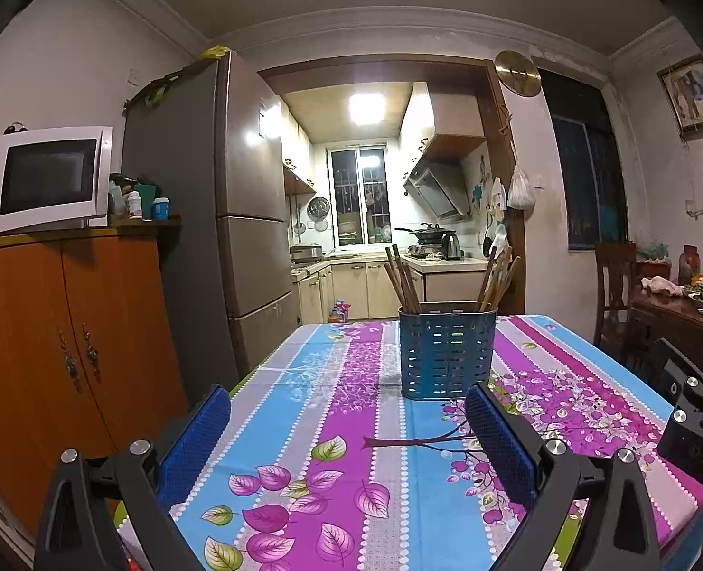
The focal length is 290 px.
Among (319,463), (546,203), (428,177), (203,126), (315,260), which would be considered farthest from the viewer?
(315,260)

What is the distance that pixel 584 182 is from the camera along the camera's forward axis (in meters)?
1.456

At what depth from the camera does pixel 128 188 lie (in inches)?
29.07

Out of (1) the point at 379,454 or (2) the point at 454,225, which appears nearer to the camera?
(1) the point at 379,454

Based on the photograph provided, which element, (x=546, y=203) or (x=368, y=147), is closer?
(x=546, y=203)

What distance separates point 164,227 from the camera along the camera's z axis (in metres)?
0.843

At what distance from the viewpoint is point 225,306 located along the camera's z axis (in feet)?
3.103

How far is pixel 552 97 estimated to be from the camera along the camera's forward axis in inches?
54.32

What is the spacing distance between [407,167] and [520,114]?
166.3 centimetres

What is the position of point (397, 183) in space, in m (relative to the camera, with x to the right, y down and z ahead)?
(0.602, -1.336, 3.634)

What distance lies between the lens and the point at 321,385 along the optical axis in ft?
1.669

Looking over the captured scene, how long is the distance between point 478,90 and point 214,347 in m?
2.158

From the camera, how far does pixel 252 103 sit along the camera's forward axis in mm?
1014

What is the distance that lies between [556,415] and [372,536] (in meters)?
0.310

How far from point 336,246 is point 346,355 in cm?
321.6

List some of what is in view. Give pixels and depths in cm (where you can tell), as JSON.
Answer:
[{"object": "white microwave", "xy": [50, 178]}, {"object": "orange cabinet", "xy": [62, 347]}, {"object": "floral table", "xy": [337, 451], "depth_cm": 32.5}, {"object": "tall grey refrigerator", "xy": [233, 214], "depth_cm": 92.4}, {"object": "blue perforated utensil holder", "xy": [446, 351], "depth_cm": 40.8}]

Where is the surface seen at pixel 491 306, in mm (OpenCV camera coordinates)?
(215, 30, 413)

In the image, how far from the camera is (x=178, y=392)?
0.879 meters
